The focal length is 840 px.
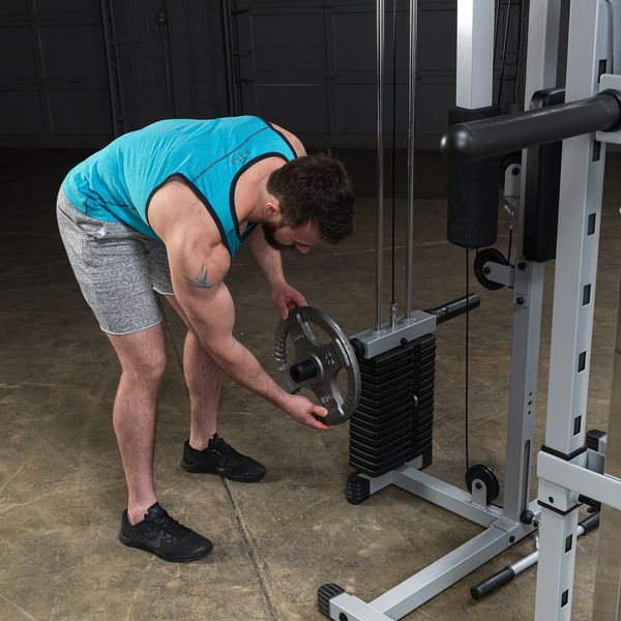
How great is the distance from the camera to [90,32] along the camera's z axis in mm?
7699

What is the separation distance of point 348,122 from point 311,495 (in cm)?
542

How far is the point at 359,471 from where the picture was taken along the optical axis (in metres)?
2.45

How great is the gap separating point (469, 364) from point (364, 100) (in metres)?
4.52

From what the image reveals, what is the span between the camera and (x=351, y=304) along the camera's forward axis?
4.04 m

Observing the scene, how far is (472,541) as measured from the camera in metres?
2.21

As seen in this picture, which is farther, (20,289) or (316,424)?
(20,289)

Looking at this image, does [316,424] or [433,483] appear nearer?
[316,424]

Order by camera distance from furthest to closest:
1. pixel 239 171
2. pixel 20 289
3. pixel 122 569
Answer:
pixel 20 289 > pixel 122 569 > pixel 239 171

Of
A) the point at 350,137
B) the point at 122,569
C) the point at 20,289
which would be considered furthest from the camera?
the point at 350,137

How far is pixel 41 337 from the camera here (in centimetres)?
379

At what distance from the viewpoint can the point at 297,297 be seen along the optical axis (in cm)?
230

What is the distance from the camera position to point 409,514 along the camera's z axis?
7.95ft

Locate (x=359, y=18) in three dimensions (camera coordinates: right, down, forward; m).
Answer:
(0.42, -2.47, 7.09)

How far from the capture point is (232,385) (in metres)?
3.27

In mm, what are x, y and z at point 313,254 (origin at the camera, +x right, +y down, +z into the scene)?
(15, -330, 4898)

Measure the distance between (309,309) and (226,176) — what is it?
17.6 inches

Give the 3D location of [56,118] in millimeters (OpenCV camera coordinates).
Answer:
(-2431, -1837, 8016)

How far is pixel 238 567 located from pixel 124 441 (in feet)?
1.49

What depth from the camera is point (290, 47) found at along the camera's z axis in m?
7.40

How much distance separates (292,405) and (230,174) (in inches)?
22.2

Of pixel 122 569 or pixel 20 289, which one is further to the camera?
pixel 20 289

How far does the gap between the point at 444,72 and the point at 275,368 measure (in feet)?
15.0
